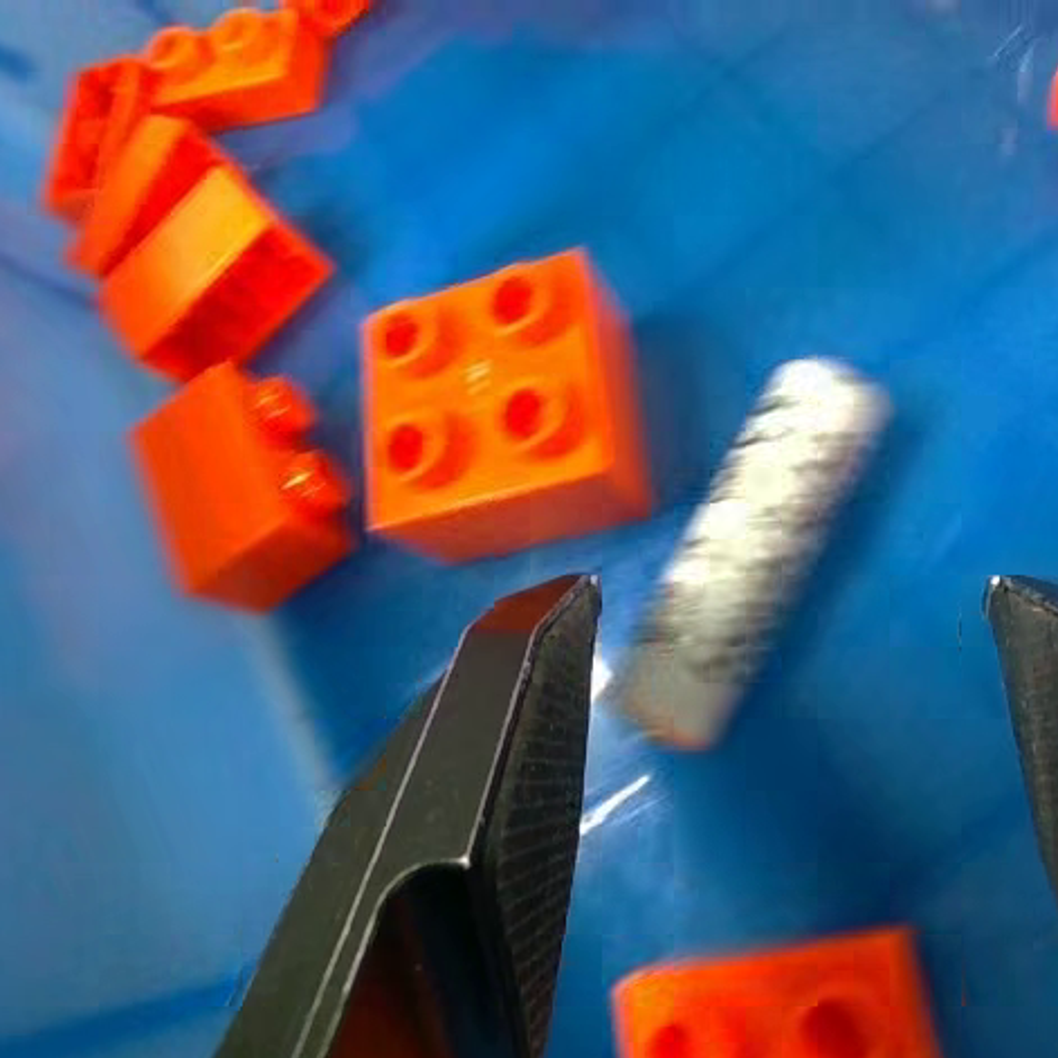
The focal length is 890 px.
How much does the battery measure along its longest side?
Roughly 5.5 centimeters at its longest.

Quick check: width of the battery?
The battery: about 1.6 centimeters.

